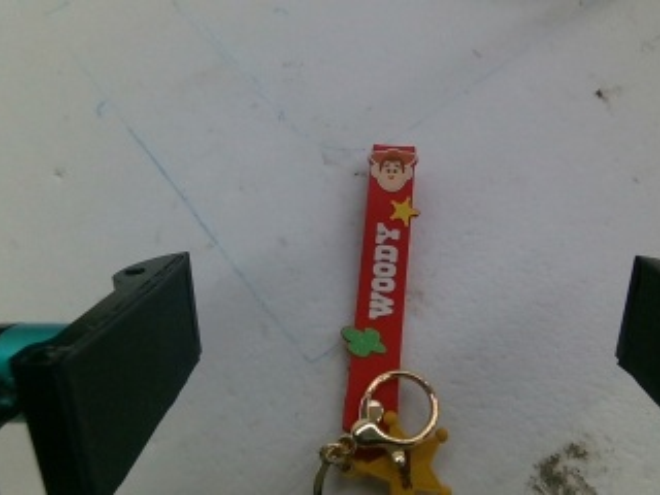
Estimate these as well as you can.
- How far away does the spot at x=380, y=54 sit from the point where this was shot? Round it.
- 8 inches
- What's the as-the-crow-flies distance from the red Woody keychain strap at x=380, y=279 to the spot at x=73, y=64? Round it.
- 7 inches
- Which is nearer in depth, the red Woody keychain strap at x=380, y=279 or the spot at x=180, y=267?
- the spot at x=180, y=267
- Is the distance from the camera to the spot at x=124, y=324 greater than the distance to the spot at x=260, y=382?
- no
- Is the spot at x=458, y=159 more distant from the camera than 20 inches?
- no
